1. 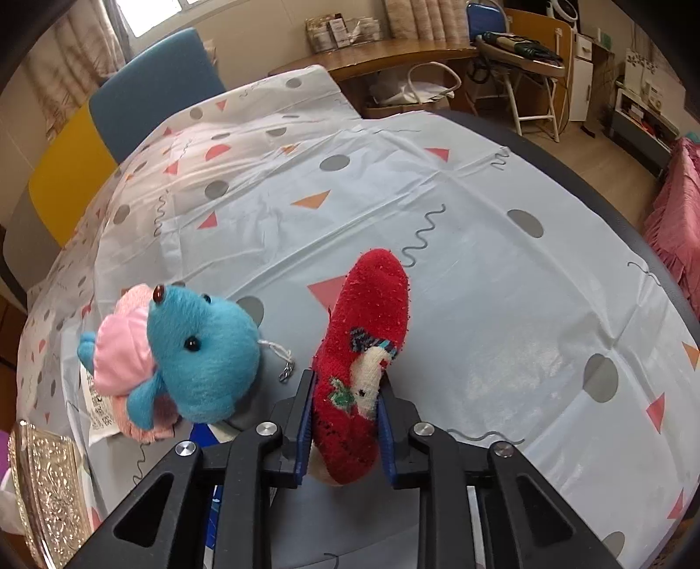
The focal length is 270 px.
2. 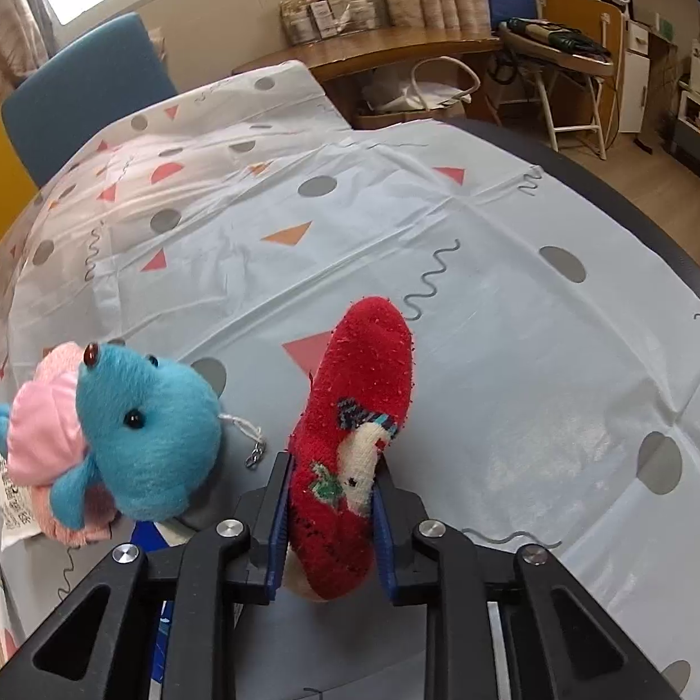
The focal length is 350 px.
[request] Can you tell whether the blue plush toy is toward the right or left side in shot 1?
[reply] Left.
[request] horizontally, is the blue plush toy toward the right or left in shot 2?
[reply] Left.
